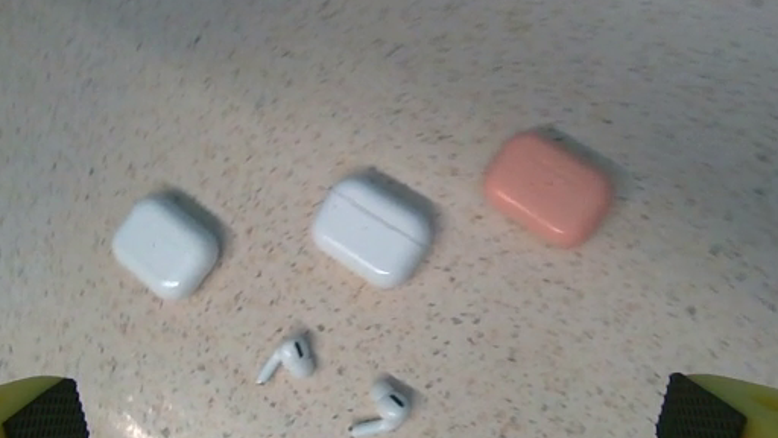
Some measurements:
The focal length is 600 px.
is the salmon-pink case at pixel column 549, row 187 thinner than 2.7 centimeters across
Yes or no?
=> No.
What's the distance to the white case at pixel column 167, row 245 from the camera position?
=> About 32.3 centimeters.
